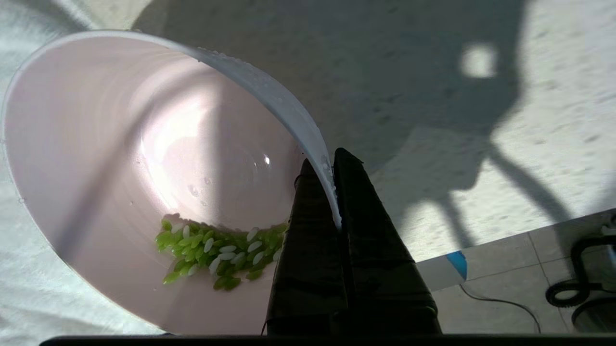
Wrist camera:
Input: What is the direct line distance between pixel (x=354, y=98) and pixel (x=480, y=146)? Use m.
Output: 0.063 m.
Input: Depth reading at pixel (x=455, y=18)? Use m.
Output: 0.119 m.
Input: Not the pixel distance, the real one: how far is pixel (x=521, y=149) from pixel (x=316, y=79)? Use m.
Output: 0.100 m.
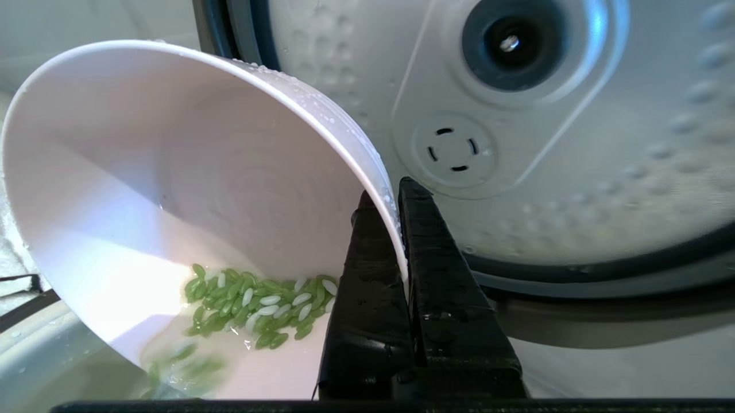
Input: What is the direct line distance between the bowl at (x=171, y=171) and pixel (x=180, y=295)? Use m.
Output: 0.060 m.
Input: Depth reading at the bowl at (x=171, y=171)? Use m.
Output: 0.163 m.
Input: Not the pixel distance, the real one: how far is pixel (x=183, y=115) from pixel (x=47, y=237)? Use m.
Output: 0.072 m.
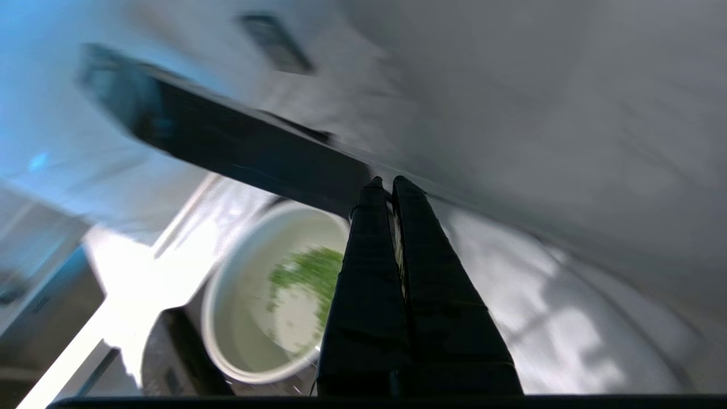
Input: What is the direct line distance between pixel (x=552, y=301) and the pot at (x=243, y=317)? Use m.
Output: 0.385 m.
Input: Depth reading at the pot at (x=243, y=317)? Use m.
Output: 0.493 m.
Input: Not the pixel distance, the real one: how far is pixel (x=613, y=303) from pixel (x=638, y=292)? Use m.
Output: 0.026 m.
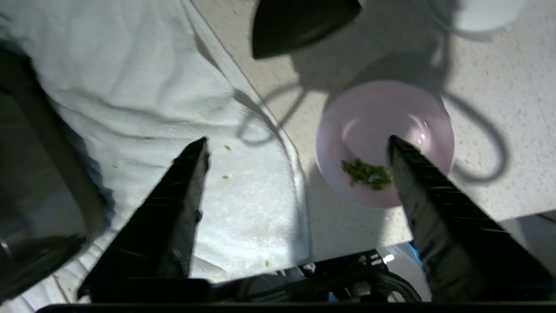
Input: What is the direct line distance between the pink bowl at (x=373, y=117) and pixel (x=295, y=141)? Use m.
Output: 0.091 m.
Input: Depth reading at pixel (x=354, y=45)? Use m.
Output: 0.270 m.
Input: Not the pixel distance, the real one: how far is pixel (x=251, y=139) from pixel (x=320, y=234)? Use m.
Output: 0.148 m.
